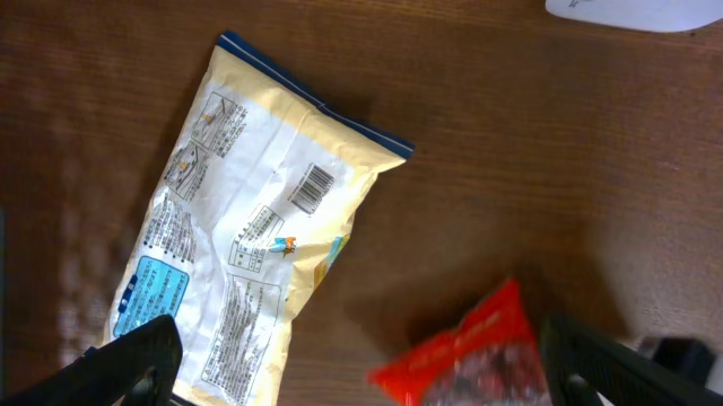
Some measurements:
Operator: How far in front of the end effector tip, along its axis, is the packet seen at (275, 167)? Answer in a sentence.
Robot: Only counting the approach direction, the packet seen at (275, 167) is forward of the fingertip plane by 0.12 m.
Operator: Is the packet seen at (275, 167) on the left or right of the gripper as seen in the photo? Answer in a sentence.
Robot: Aligning the TCP with the packet seen at (275, 167) requires a shift to the left.
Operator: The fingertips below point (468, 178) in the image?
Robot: Yes.
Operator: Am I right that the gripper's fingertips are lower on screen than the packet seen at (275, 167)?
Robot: Yes.
